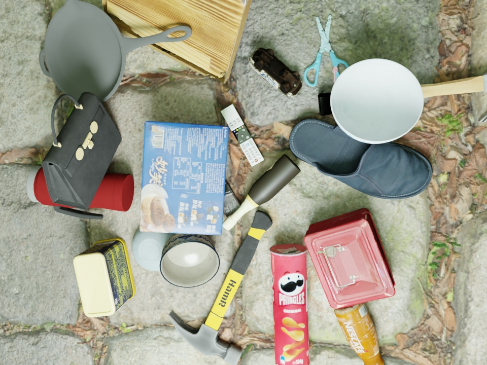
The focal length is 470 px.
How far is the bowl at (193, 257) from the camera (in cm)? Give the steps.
Opposite edges: (160, 261), (219, 261)
Physical size ≈ 11.7 cm
Size in the image = 219 - 160 = 59 px
Depth = focal length · physical size / size in the image = 470 · 11.7 / 59 = 93.2 cm
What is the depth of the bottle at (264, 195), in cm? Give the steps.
Opposite edges: (223, 228), (293, 161)
Physical size ≈ 18.6 cm
Size in the image = √((293 - 223)² + (228 - 161)²) = 97 px
Depth = focal length · physical size / size in the image = 470 · 18.6 / 97 = 90.1 cm
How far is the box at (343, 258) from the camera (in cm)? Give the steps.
Opposite edges: (334, 217), (363, 303)
Physical size ≈ 17.0 cm
Size in the image = √((363 - 334)² + (303 - 217)²) = 91 px
Depth = focal length · physical size / size in the image = 470 · 17.0 / 91 = 87.8 cm
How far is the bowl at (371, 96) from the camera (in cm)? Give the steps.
Opposite edges: (330, 101), (424, 101)
Physical size ≈ 15.8 cm
Size in the image = 424 - 330 = 94 px
Depth = focal length · physical size / size in the image = 470 · 15.8 / 94 = 79.0 cm
